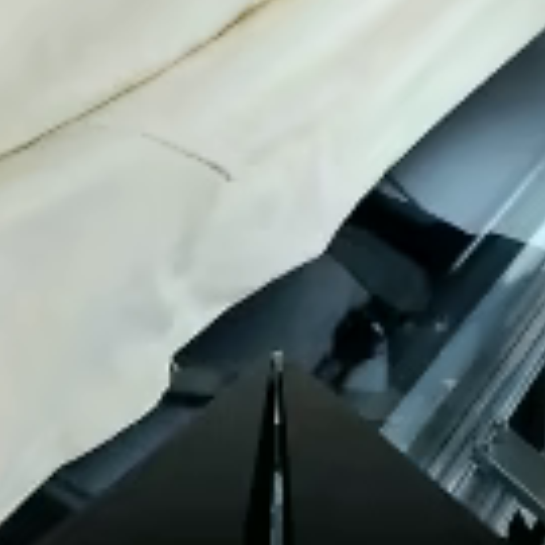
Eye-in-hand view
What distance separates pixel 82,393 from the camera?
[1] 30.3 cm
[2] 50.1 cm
1
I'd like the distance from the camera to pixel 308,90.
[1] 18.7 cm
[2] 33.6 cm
2
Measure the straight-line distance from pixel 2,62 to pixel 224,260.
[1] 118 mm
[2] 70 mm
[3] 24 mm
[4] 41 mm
1
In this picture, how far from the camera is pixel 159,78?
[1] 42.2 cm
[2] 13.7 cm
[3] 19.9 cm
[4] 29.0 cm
4
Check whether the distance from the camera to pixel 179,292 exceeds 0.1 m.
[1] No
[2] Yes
2
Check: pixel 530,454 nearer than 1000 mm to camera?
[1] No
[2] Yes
2
